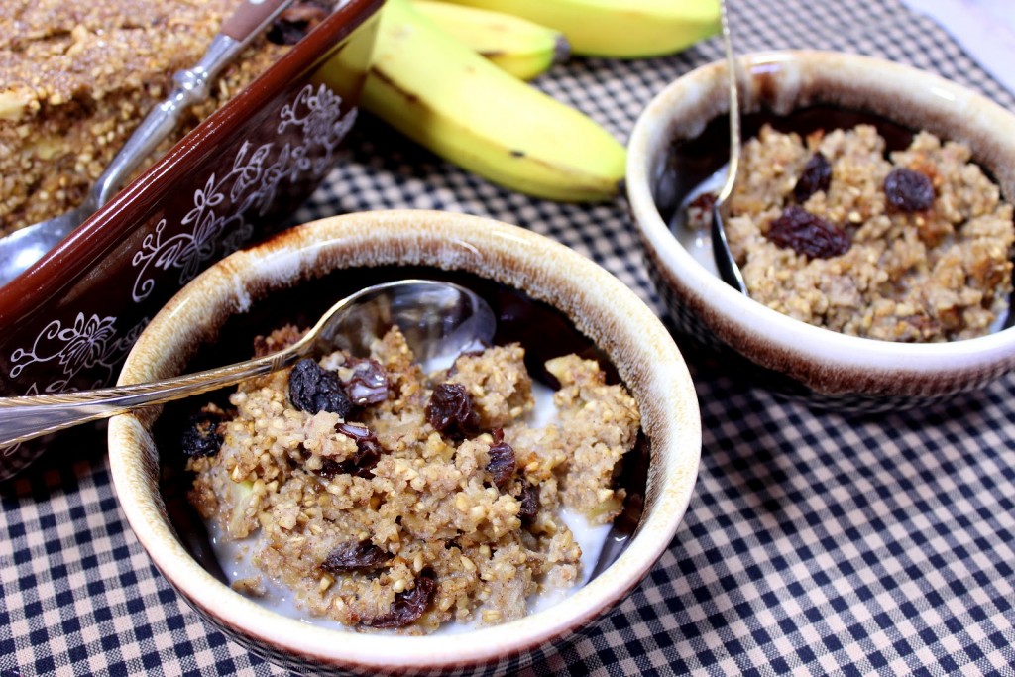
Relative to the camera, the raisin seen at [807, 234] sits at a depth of 0.369 metres.
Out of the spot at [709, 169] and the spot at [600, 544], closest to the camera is the spot at [600, 544].
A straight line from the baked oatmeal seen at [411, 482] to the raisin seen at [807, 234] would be 0.136 metres long.
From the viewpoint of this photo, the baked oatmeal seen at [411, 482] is 0.296 metres away.
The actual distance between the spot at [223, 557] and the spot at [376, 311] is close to 0.072 metres.
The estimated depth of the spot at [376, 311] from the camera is 0.343 metres.
